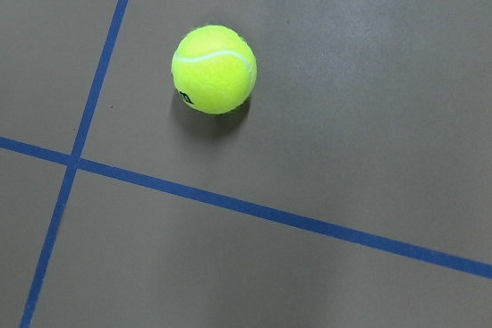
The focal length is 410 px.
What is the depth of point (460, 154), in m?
0.322
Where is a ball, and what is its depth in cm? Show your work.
Pixel: (215, 68)
Edges: (183, 39), (244, 100)
Span in the image = sqrt((244 - 183)**2 + (100 - 39)**2) = 86 px
Real span ~ 6.6 cm
Depth = focal length * real span / span in the image = 410 * 6.6 / 86 = 31.5 cm
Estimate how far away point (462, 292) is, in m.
0.310
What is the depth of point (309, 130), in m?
0.346
